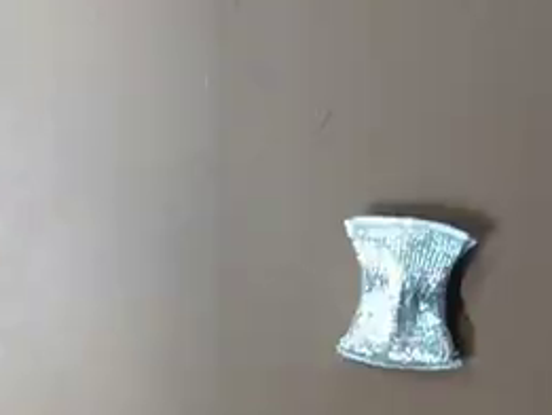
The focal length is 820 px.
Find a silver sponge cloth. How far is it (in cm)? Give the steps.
Pixel: (407, 255)
Opposite edges: (399, 367), (411, 219)
Span in the image = √((411 - 399)² + (367 - 219)²) = 148 px
Physical span ≈ 11.4 cm
Depth = focal length · physical span / span in the image = 820 · 11.4 / 148 = 63.2 cm
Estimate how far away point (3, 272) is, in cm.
65.4
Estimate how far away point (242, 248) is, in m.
0.63
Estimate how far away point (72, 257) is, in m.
0.65
